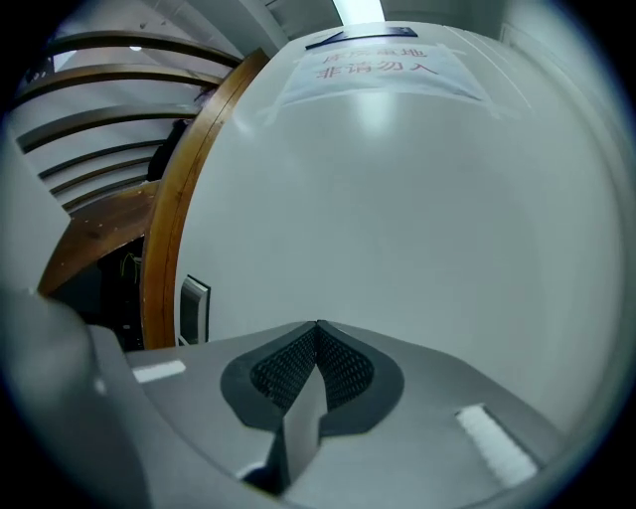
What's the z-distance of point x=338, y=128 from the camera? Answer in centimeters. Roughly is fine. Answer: Close to 14 cm.
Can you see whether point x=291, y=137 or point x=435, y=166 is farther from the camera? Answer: That would be point x=291, y=137.
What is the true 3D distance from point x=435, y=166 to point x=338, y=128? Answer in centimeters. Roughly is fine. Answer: Around 11 cm.
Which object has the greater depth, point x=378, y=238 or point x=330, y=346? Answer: It's point x=378, y=238.
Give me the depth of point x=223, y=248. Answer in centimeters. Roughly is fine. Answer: The depth is 17 cm.
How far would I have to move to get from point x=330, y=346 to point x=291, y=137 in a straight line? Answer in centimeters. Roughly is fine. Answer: About 22 cm, straight-line.
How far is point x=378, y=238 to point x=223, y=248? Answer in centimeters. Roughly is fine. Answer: Close to 18 cm.
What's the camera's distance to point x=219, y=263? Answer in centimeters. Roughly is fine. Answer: Roughly 17 cm from the viewpoint.
